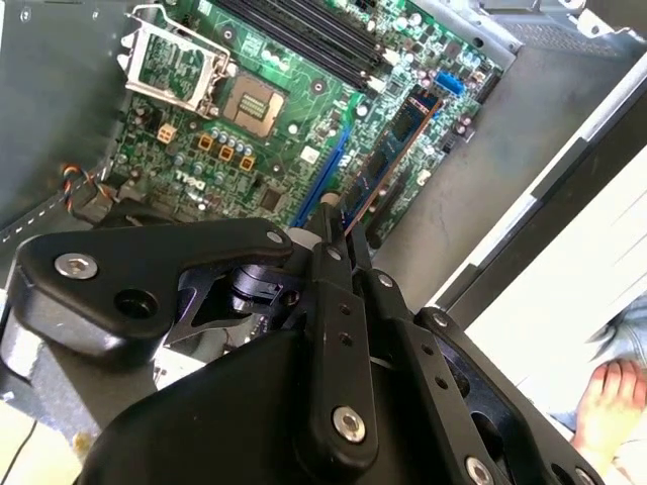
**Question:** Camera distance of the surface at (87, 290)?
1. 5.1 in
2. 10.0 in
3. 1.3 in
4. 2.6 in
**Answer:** 4

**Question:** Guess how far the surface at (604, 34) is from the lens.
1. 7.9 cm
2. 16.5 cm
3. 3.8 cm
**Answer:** 2

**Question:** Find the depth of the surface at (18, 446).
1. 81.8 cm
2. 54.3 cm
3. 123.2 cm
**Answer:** 2

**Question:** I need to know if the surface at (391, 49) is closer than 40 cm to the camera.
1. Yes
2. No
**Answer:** 1

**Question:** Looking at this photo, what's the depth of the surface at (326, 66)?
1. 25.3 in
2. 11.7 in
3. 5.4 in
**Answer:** 2

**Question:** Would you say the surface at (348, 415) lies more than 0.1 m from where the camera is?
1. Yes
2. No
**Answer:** 2

